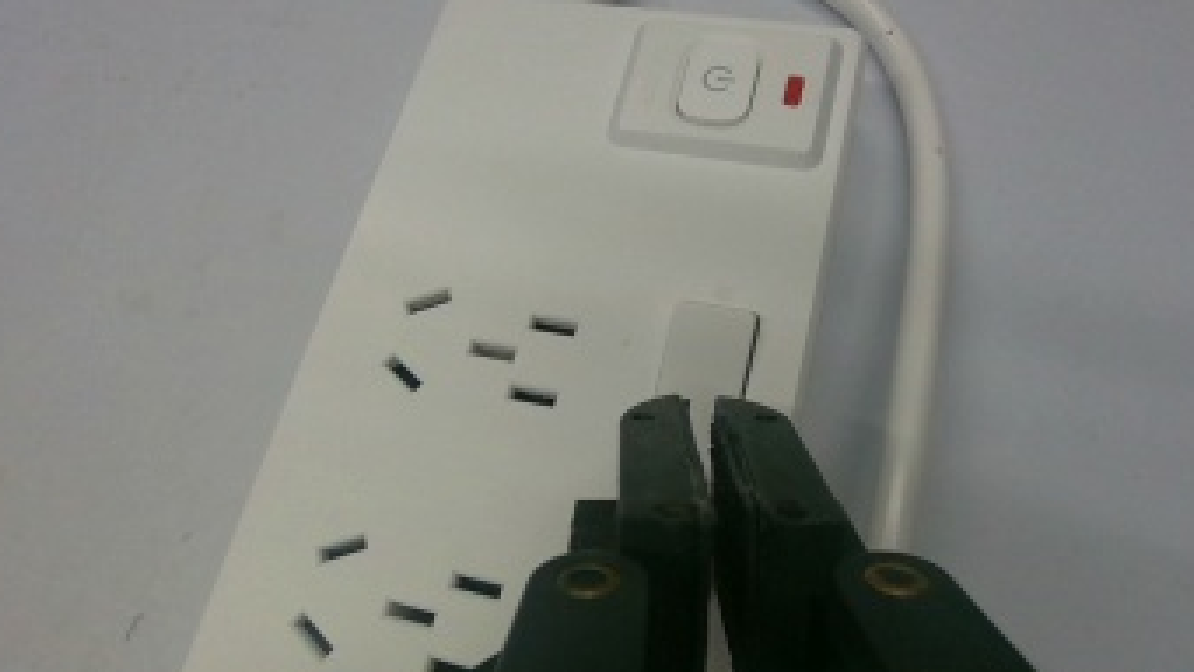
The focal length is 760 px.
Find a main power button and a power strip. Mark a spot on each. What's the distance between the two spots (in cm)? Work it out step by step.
Main power button: pixel (719, 78), depth ≈ 13.7 cm
Power strip: pixel (586, 264), depth ≈ 13.2 cm
Difference in the image plane ≈ 4.2 cm
Depth difference = 13.7 - 13.2 = 0.5 cm
Total distance = √(difference in the image plane² + depth difference²) = √(4.2² + 0.5²) = 4.2 cm
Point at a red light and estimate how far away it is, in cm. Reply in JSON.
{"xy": [796, 78], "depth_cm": 13.6}
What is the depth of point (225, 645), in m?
0.119
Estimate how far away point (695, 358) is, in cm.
12.4
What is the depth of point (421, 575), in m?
0.118
